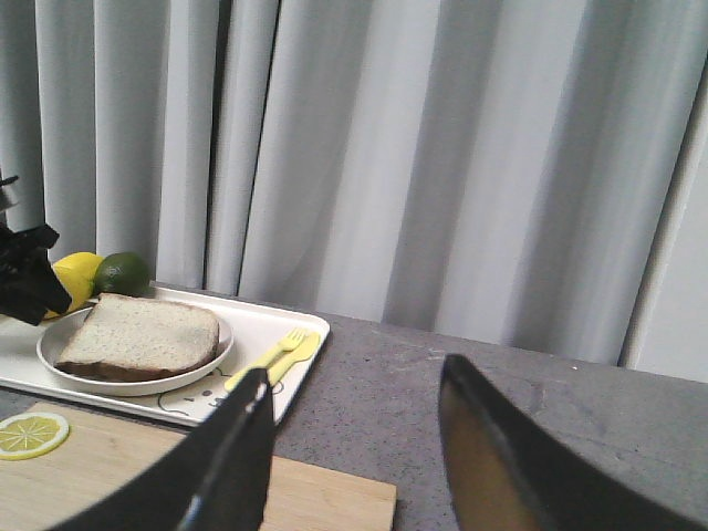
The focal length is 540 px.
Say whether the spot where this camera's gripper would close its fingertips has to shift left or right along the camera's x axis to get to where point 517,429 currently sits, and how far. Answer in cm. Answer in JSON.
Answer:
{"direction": "right", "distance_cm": 2.2}

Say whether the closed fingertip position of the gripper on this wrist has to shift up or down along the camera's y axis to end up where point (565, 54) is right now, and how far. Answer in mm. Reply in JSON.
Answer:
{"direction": "up", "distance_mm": 268}

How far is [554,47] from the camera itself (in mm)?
661

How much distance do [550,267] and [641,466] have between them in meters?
0.29

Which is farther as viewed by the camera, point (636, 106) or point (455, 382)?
point (636, 106)

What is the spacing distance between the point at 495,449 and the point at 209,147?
0.74 m

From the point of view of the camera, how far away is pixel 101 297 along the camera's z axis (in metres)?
0.60

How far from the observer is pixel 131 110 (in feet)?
2.56

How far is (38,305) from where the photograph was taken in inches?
22.88

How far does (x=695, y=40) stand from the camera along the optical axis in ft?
2.05

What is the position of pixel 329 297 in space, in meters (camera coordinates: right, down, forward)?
(-0.033, 0.068, 0.839)

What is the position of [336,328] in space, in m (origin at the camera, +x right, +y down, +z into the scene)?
(-0.019, 0.103, 0.746)

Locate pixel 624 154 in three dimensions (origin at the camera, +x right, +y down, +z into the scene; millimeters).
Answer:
(344, -124, 690)

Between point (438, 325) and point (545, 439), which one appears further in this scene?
point (438, 325)

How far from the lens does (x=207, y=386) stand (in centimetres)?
56.6

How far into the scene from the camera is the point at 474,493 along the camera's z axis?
90 millimetres

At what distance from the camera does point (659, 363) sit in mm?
718

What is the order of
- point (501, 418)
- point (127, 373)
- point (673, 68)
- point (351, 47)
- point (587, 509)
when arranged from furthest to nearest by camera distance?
1. point (351, 47)
2. point (673, 68)
3. point (127, 373)
4. point (501, 418)
5. point (587, 509)

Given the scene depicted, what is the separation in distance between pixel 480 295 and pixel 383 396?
25.2cm

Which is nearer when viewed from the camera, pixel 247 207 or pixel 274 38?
pixel 274 38

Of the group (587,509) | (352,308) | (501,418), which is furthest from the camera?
(352,308)

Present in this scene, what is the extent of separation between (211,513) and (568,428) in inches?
23.06

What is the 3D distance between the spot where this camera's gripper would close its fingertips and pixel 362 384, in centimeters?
51.2

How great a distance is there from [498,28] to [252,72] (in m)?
0.32

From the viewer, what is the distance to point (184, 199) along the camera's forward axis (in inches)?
30.13

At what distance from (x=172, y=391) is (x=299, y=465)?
0.18 meters

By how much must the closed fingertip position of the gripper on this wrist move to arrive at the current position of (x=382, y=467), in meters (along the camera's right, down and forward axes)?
(0.025, 0.158, 0.368)
